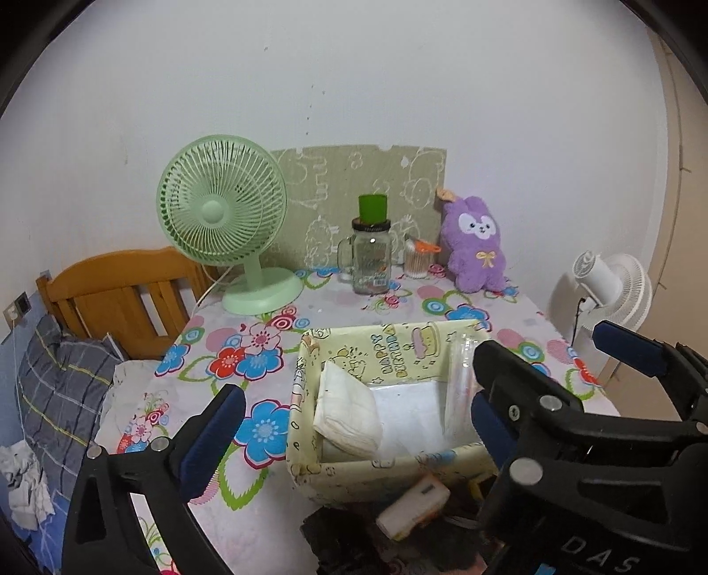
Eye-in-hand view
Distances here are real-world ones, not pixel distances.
From the spot at (269, 317) to the spot at (282, 231) it is 22.9 cm.
From the spot at (159, 307) to the spot at (529, 334) it is 90.8 cm.
From the spot at (472, 111) to the spot at (492, 179) it is 17.7 cm.
Out of the spot at (269, 317) and the spot at (550, 257), closest to the camera is the spot at (269, 317).
By my estimate, the spot at (472, 111) is 45.6 cm from the camera.
Seen from the camera, the spot at (492, 179) lies at a depth of 54.8 cm.
Looking through the camera, the spot at (282, 231) is about 59.8 cm away.
